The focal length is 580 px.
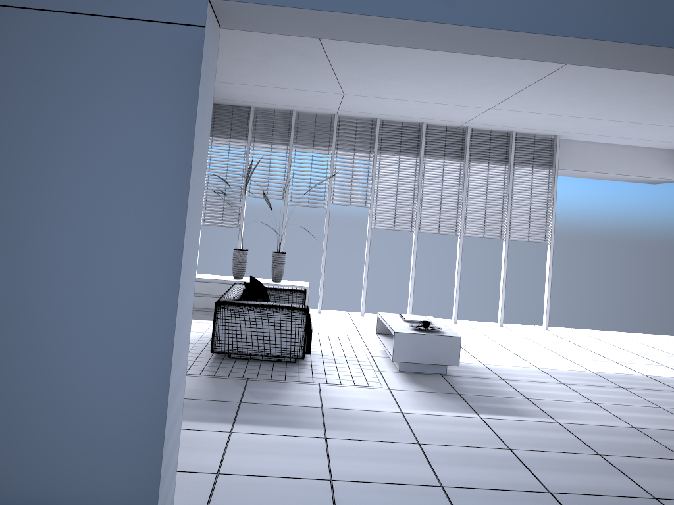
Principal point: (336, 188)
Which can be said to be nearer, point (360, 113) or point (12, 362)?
point (12, 362)

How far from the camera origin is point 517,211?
918 centimetres

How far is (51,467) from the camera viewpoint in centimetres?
252

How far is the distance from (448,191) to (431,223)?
22.4 inches

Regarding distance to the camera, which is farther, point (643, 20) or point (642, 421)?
point (642, 421)

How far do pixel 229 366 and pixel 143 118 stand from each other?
325 centimetres

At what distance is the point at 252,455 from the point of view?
132 inches

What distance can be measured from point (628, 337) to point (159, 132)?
860 centimetres

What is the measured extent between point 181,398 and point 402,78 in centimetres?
476

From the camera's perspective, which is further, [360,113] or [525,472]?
[360,113]

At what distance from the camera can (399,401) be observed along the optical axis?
462 centimetres

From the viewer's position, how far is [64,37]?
8.60 feet

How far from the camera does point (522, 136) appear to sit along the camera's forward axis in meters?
9.25

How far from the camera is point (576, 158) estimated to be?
950 cm

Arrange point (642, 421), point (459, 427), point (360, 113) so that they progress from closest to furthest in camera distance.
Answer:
point (459, 427), point (642, 421), point (360, 113)

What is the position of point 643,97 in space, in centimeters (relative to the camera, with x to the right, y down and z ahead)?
(342, -101, 647)

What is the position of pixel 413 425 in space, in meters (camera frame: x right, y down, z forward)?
(0.54, 1.67, 4.09)

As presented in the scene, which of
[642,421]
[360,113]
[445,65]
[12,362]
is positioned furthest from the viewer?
[360,113]

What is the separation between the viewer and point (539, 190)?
9.22 meters

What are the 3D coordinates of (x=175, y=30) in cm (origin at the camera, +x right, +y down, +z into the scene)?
(-74, -72, 266)

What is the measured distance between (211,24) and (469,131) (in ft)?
23.4

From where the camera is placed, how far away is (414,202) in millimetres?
9080

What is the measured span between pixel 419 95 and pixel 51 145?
5284 millimetres
